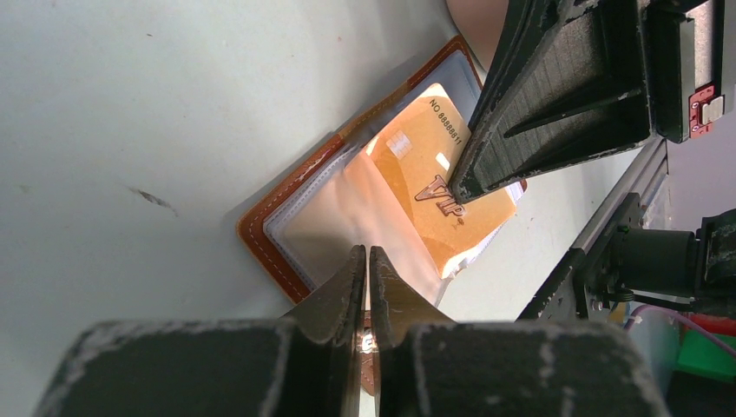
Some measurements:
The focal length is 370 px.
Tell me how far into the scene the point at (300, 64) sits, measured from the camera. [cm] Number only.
14.2
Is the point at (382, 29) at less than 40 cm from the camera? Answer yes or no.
Yes.
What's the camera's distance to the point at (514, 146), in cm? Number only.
15.7
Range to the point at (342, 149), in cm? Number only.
15.5
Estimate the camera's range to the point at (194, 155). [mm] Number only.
117
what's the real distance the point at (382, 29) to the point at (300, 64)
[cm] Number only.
5.1
